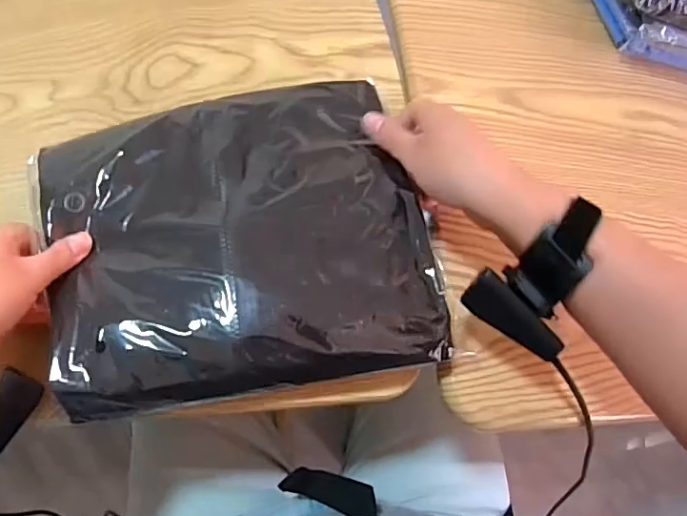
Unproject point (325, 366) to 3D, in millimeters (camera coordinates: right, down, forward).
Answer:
(-10, 66, 356)

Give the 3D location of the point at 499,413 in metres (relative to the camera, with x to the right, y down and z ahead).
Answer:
(0.112, 0.104, 0.390)

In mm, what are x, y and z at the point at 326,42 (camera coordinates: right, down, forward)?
(-9, -188, 490)

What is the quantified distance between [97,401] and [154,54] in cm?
30.2

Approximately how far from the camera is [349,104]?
42.5 centimetres

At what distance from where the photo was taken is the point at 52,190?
37.6 centimetres

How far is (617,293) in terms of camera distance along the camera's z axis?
30.3cm

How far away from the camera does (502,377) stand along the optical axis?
397 millimetres

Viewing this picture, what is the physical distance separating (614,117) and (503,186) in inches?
10.07

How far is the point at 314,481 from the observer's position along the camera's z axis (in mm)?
489

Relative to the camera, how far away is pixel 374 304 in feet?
1.164

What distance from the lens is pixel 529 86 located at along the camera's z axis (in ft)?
1.608

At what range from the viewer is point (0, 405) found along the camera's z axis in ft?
0.961

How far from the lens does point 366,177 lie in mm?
393
